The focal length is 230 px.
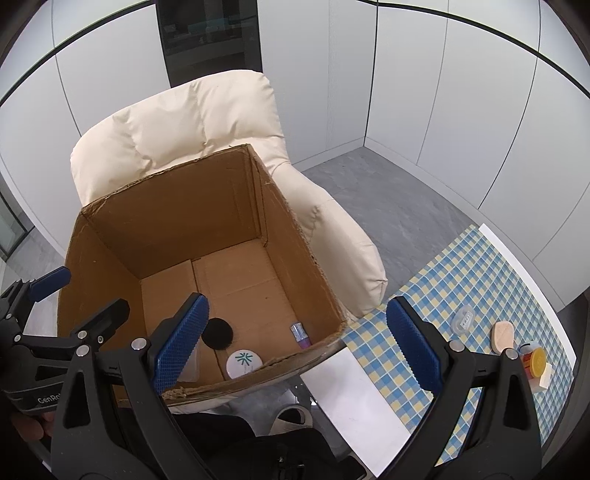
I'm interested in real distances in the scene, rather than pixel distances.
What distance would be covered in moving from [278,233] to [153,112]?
1.275 feet

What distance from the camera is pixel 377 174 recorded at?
1272mm

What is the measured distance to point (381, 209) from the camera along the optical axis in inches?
42.93

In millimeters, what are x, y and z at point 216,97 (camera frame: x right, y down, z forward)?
(-172, -293, 408)

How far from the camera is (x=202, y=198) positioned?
0.332m

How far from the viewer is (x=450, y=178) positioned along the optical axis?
1048mm

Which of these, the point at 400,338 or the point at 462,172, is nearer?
the point at 400,338

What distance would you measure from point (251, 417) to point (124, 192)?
0.740 meters

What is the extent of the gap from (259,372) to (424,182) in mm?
1417

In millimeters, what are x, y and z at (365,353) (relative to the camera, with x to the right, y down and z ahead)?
(100, 172, 280)

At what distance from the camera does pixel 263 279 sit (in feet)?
1.330

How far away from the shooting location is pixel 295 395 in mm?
606

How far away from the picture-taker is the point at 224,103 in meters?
0.415

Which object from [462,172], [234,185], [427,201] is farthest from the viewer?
[427,201]

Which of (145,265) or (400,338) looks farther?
(145,265)

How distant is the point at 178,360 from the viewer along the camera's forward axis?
71 millimetres

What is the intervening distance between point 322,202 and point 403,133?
1142mm

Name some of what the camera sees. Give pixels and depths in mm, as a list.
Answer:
- checked cloth (461, 273): 350 mm
- small purple tube (299, 333): 333 mm
